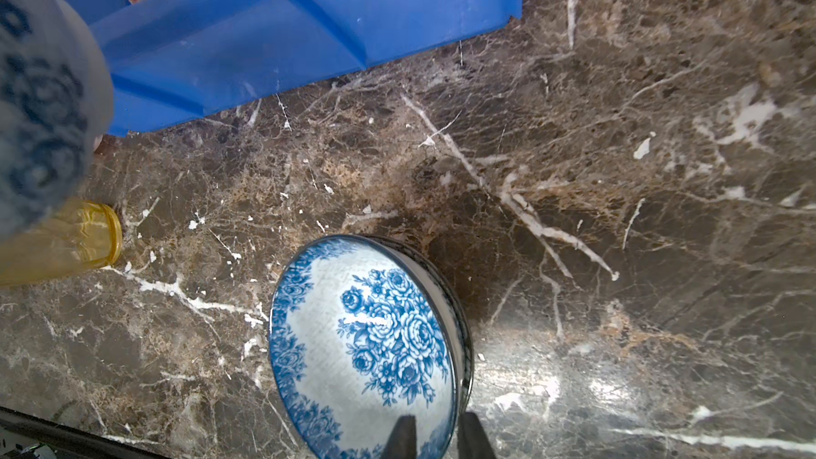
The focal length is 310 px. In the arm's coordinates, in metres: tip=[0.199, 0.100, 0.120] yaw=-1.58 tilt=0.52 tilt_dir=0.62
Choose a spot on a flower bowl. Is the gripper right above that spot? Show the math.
Flower bowl: at (372, 352)
Going straight down, the gripper lands at: (490, 329)
Offset right in the image: about -0.058 m
Offset up in the image: about -0.004 m
Image right, in the arm's axes = (cos(yaw), sin(yaw)) = (cos(-1.58), sin(-1.58)) = (-0.009, -1.000)
Image up, in the arm's axes = (-sin(yaw), cos(yaw)) = (1.000, -0.009)
Move = offset right * image right + offset up * image up = -0.058 * (-0.009, -1.000) + (-0.004) * (1.000, -0.009) = (-0.003, 0.058) m
New position = tip + move = (0.199, 0.100) + (-0.003, 0.058) = (0.196, 0.158) m
Length of the move = sqrt((-0.003)^2 + 0.058^2) = 0.058 m
Lined up (within 0.02 m)? 0.058 >= 0.02, so no
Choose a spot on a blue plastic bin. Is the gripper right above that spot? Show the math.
Blue plastic bin: at (205, 48)
Going straight down, the gripper lands at: (490, 329)
Offset right in the image: about -0.146 m
Offset up in the image: about 0.154 m
Image right, in the arm's axes = (cos(yaw), sin(yaw)) = (cos(-1.58), sin(-1.58)) = (-0.009, -1.000)
Image up, in the arm's axes = (-sin(yaw), cos(yaw)) = (1.000, -0.009)
Move = offset right * image right + offset up * image up = -0.146 * (-0.009, -1.000) + 0.154 * (1.000, -0.009) = (0.155, 0.145) m
New position = tip + move = (0.199, 0.100) + (0.155, 0.145) = (0.354, 0.245) m
Length of the move = sqrt(0.155^2 + 0.145^2) = 0.212 m
Lined up (within 0.02 m)? 0.212 >= 0.02, so no
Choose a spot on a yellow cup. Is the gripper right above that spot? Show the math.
Yellow cup: at (74, 242)
Going straight down, the gripper lands at: (490, 329)
Offset right in the image: about -0.363 m
Offset up in the image: about 0.054 m
Image right, in the arm's axes = (cos(yaw), sin(yaw)) = (cos(-1.58), sin(-1.58)) = (-0.009, -1.000)
Image up, in the arm's axes = (-sin(yaw), cos(yaw)) = (1.000, -0.009)
Move = offset right * image right + offset up * image up = -0.363 * (-0.009, -1.000) + 0.054 * (1.000, -0.009) = (0.057, 0.363) m
New position = tip + move = (0.199, 0.100) + (0.057, 0.363) = (0.256, 0.463) m
Length of the move = sqrt(0.057^2 + 0.363^2) = 0.367 m
Lined up (within 0.02 m)? 0.367 >= 0.02, so no
